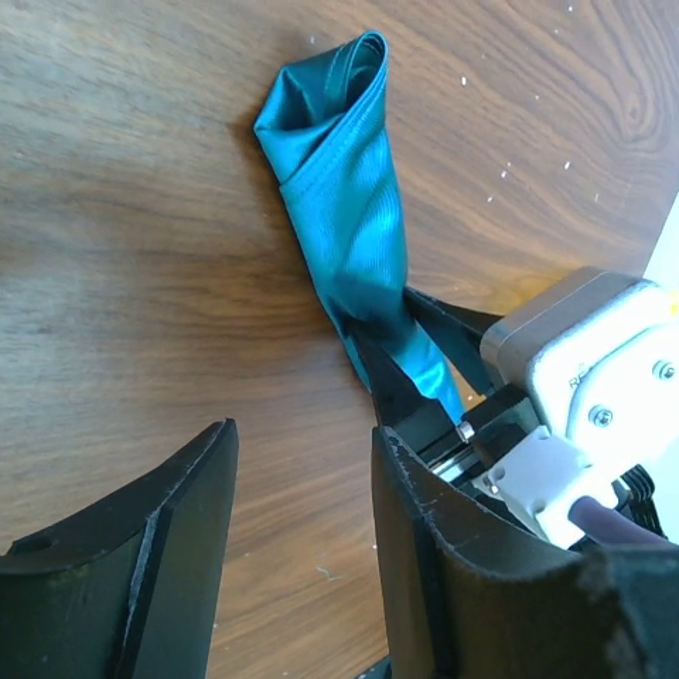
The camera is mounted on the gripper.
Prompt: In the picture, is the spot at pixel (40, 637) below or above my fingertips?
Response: below

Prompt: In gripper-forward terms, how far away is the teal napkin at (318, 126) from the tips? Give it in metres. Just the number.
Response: 0.123

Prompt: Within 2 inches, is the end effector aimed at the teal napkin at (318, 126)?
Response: yes

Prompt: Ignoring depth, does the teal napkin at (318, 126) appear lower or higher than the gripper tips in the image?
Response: higher

